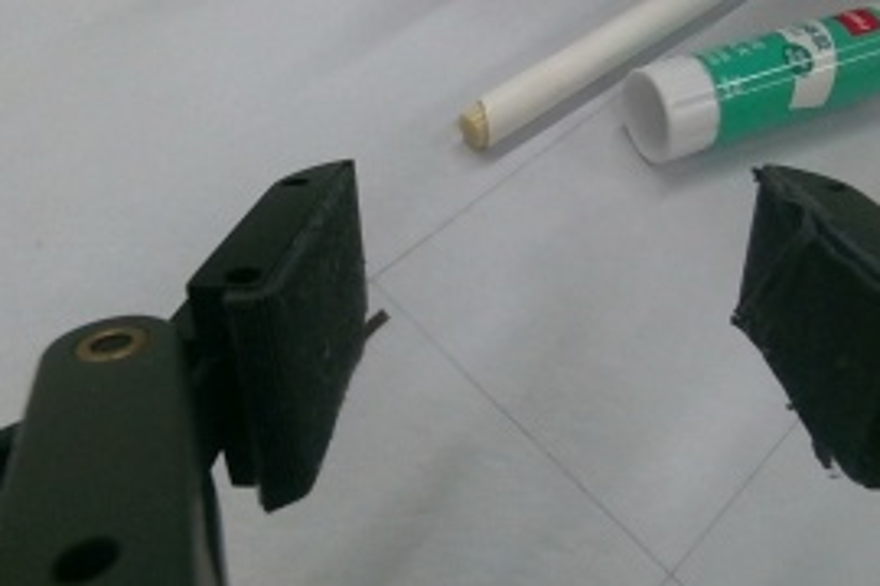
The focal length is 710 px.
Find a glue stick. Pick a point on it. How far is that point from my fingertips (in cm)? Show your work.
Where the fingertips would meet: at (539, 253), depth ~ 10.8 cm
Glue stick: at (708, 96), depth ~ 17.4 cm
Ahead = object depth - fingertip depth = 17.4 - 10.8 = 6.6 cm
Right of the fingertips ~ 4.5 cm
Down from the fingertips ~ -4.2 cm
Distance = sqrt(ahead**2 + right**2 + down**2) = sqrt(6.6**2 + 4.5**2 + (-4.2)**2) = 9.0 cm
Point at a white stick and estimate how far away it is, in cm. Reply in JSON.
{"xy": [545, 86], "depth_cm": 19.2}
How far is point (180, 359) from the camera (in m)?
0.076
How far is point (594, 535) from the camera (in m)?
0.141
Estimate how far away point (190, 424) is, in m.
0.068
